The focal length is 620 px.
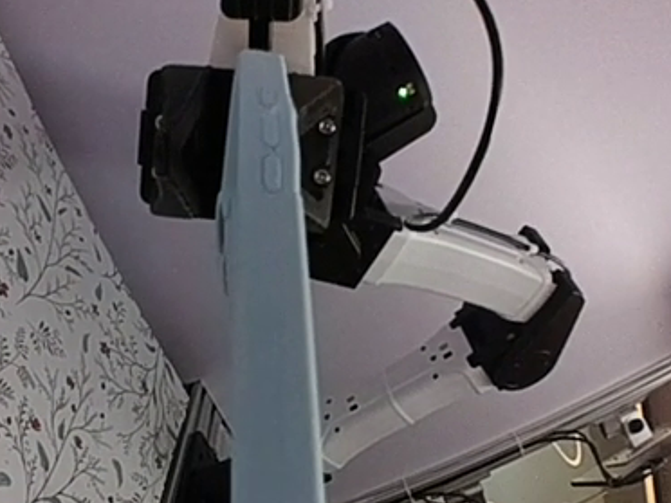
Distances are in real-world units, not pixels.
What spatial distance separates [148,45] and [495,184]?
18.55 inches

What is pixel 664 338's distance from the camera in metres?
0.869

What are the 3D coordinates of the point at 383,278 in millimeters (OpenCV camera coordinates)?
(33, 19, 430)

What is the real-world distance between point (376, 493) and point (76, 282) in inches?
22.01

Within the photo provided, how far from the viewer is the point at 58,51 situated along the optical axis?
67.8 cm

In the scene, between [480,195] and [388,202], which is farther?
[480,195]

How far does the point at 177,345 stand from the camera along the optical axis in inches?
31.06

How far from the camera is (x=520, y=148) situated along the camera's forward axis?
0.780 metres

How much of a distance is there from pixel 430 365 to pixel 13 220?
1.334ft

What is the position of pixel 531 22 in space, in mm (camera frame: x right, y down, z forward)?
(257, -298, 739)

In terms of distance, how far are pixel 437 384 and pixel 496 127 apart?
1.239 ft

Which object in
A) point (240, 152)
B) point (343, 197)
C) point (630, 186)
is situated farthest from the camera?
point (630, 186)

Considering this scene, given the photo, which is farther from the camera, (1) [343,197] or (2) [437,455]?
(2) [437,455]

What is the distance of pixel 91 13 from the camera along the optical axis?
67.6cm

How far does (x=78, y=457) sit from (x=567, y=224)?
2.209ft

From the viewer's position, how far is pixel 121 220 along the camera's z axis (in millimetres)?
732

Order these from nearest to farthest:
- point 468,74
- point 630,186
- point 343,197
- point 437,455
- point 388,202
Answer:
point 343,197
point 388,202
point 468,74
point 630,186
point 437,455

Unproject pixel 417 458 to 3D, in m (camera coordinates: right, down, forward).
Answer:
(0.126, 0.307, 0.878)

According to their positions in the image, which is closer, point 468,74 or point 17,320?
point 17,320

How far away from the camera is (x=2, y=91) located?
584mm

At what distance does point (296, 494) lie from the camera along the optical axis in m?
0.070

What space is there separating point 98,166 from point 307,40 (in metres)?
0.522

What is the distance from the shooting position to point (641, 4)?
74.3 centimetres
